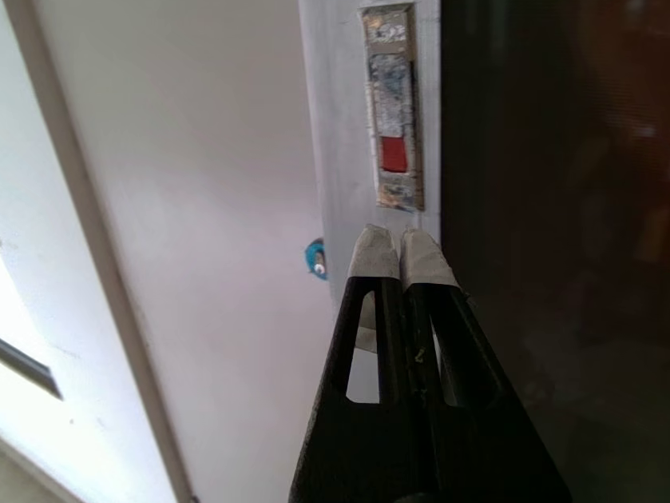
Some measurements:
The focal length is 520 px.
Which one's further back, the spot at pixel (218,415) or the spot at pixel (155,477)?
spot at pixel (155,477)
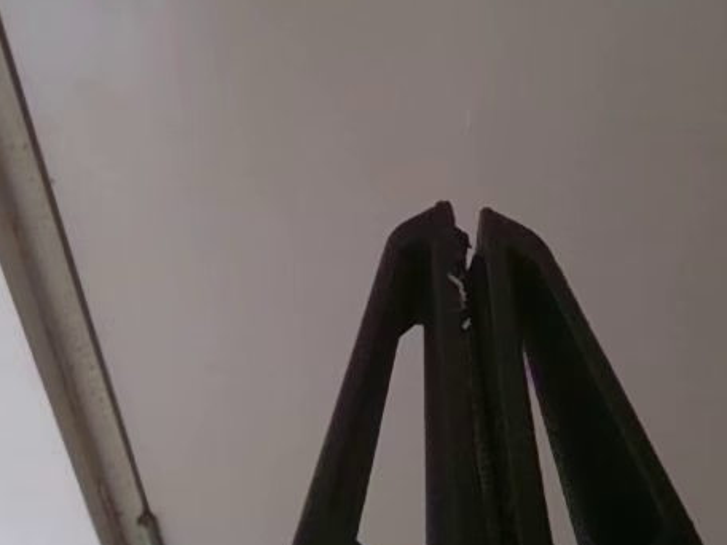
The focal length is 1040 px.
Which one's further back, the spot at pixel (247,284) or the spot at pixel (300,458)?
spot at pixel (300,458)
